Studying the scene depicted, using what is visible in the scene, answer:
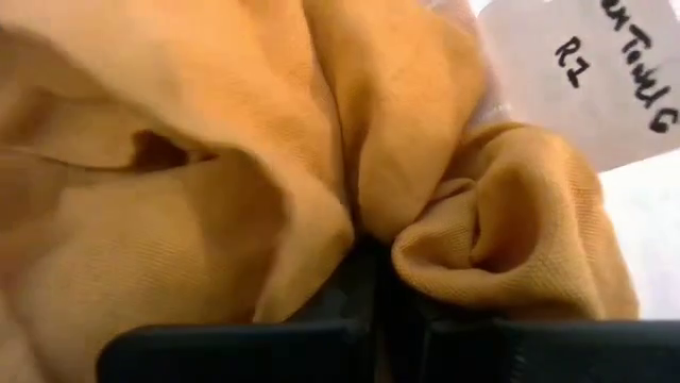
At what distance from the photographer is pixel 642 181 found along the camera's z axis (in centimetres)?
17.6

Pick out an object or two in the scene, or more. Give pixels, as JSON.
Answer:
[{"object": "orange towel", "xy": [224, 150]}, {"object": "labelled white paper", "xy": [595, 64]}]

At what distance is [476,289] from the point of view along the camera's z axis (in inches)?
2.63

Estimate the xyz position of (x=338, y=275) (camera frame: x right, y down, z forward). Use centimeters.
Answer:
(-0.2, 1.8, 7.8)

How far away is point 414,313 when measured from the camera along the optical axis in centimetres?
6.5

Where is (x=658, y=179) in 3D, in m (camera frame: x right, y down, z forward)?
(0.159, -0.007, 0.174)

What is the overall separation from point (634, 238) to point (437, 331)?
0.606 ft

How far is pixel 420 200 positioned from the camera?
0.306ft

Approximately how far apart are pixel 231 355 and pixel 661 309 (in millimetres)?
234

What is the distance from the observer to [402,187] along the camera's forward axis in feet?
0.305

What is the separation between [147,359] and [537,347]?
41 mm

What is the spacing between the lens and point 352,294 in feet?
0.223

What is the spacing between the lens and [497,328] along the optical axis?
37 mm

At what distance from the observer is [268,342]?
3.5 centimetres
